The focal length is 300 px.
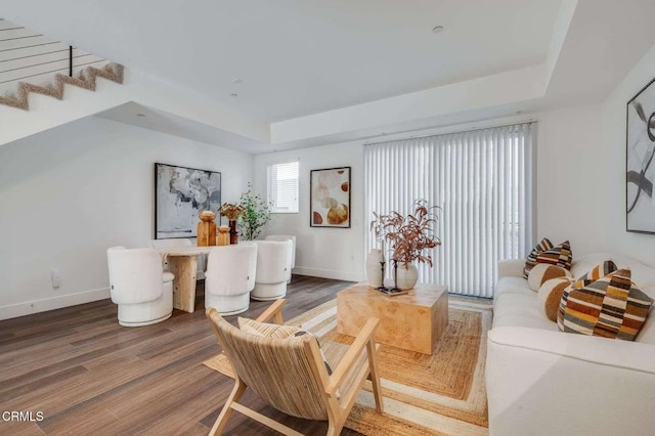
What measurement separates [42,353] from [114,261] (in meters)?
0.90

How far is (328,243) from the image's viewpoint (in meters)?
5.65

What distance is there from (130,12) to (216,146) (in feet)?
10.7

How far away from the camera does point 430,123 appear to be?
4293 mm

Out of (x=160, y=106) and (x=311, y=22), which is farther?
(x=160, y=106)

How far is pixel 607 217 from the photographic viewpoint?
3297 millimetres

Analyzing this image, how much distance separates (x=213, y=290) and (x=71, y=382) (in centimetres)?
148

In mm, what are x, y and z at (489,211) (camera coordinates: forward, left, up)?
(4152, -2226, 91)

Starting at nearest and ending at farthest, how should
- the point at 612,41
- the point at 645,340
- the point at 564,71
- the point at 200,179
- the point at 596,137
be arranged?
the point at 645,340 < the point at 612,41 < the point at 564,71 < the point at 596,137 < the point at 200,179

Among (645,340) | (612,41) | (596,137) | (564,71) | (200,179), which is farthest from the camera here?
(200,179)

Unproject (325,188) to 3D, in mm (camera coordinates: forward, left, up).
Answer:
(5609, 28, 541)

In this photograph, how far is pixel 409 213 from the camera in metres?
4.77

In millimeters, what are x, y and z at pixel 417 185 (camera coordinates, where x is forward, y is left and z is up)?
(4703, -1392, 501)

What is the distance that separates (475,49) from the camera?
10.0 ft

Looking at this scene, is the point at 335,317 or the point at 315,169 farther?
the point at 315,169

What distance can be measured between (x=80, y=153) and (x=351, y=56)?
144 inches

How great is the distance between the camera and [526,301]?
2.43 metres

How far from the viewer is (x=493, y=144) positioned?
4121mm

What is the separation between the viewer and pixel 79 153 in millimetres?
3936

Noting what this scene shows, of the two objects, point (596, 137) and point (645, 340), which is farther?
point (596, 137)

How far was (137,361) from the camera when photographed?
2424 mm

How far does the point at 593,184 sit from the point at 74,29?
5630 mm

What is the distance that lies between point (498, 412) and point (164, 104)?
14.5 feet
